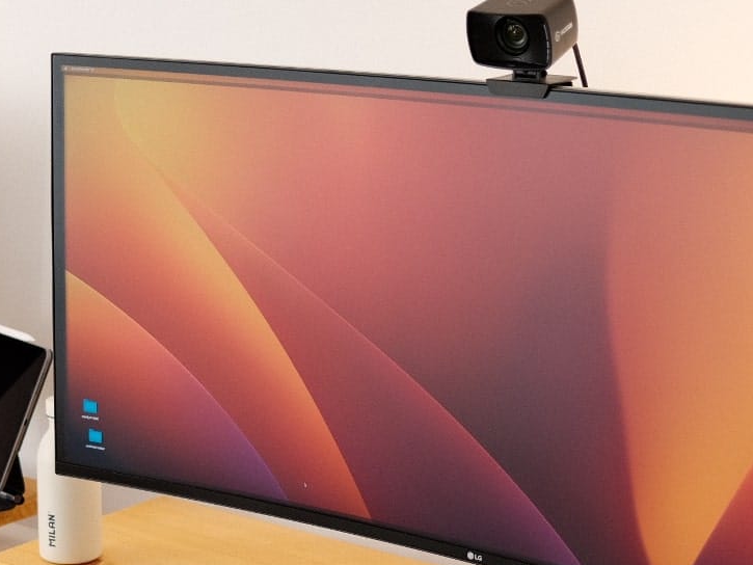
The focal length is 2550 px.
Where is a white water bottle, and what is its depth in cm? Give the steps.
Position in the image: (65, 508)
Endpoints: (49, 396), (80, 562)
Apparent size = √((80 - 49)² + (562 - 396)²) = 169 px
Real size ≈ 16.8 cm
Depth = focal length × real size / apparent size = 2550 × 16.8 / 169 = 253.5 cm
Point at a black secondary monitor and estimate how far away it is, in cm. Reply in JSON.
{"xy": [576, 343], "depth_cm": 217.7}
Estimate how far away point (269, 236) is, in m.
2.327
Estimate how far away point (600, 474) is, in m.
2.201
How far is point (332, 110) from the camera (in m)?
2.256
